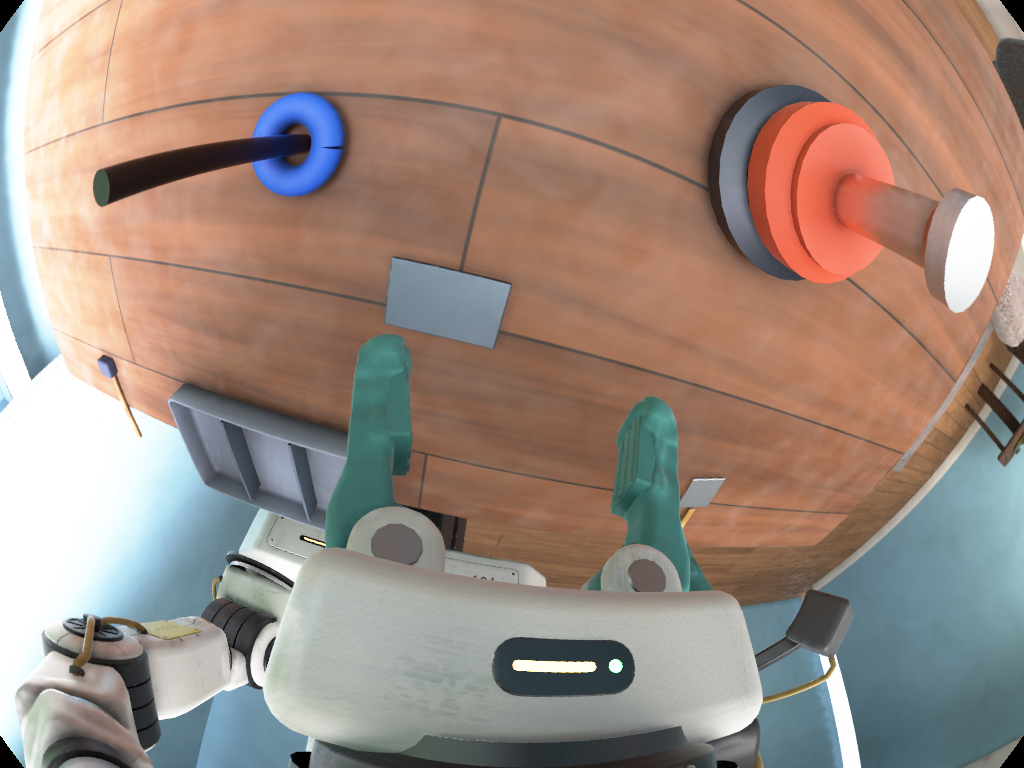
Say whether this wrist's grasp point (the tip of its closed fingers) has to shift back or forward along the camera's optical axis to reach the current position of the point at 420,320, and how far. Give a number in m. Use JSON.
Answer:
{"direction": "forward", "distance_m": 0.093}

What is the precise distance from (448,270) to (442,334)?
0.134 ft

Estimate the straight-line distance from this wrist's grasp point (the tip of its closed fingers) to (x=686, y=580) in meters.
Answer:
0.076

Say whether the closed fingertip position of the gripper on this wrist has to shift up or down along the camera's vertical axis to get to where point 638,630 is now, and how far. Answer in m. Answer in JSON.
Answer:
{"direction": "down", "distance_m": 0.032}

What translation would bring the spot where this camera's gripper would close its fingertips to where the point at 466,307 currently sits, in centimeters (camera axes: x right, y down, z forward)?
(-2.9, -4.6, 8.8)

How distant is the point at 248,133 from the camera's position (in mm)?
146

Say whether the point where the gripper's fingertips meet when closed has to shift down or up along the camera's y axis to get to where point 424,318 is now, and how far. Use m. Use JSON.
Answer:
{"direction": "up", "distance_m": 0.041}

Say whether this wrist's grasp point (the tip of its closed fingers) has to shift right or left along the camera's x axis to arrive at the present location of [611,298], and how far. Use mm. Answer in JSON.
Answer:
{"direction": "right", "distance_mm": 54}

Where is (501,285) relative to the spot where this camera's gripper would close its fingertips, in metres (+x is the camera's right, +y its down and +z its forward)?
(-0.009, -0.057, 0.079)

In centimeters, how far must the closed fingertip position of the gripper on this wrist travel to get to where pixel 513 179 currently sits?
11.6

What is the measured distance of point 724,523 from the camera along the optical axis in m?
0.344

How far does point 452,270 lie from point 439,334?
4.2 cm

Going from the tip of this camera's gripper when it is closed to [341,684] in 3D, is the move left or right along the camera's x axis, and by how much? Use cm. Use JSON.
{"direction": "left", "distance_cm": 2.2}

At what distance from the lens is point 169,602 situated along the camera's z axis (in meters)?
0.920

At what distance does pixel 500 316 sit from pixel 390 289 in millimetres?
66

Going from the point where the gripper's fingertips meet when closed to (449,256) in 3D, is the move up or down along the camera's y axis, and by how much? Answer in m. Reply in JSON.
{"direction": "up", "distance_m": 0.073}

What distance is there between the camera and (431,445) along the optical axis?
0.924 feet

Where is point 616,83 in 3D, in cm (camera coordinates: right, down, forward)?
(5.1, -14.7, 13.7)

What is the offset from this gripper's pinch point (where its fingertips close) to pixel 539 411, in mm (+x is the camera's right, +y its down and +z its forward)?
(16, 16, 135)

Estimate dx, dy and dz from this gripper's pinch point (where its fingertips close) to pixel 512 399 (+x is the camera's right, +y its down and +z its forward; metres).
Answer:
(-0.003, 0.008, 0.129)
